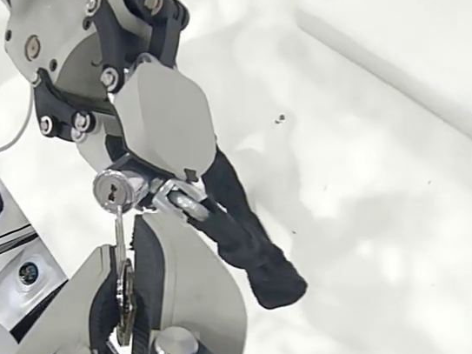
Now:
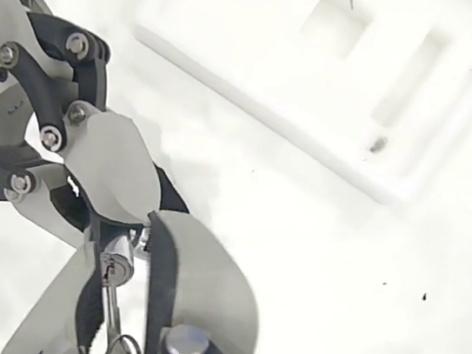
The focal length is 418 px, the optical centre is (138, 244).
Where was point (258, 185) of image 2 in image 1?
[433, 200]
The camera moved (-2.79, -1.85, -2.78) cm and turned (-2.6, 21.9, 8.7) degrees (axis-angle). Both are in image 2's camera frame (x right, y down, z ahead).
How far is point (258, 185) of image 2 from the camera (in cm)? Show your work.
Same point in image 1: (433, 200)
Lens distortion: too large to triangulate
Estimated depth ~ 41.8 cm
